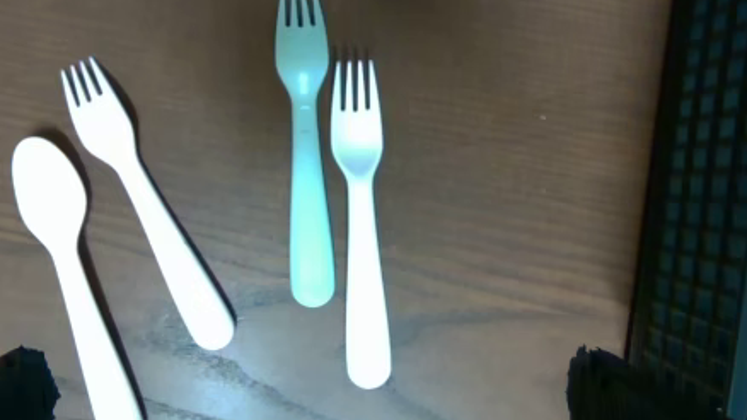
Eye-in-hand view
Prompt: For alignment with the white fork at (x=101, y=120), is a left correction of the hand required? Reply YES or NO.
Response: YES

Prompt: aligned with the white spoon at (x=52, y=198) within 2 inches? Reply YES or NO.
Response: NO

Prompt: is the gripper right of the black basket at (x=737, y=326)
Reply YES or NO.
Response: NO

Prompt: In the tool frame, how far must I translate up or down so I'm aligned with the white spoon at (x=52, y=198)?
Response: down by 2.2 inches

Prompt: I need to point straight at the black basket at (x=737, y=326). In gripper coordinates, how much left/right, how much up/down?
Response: right by 6.4 inches, down by 2.6 inches

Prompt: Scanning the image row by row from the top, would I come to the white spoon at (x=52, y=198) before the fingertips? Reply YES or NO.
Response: YES

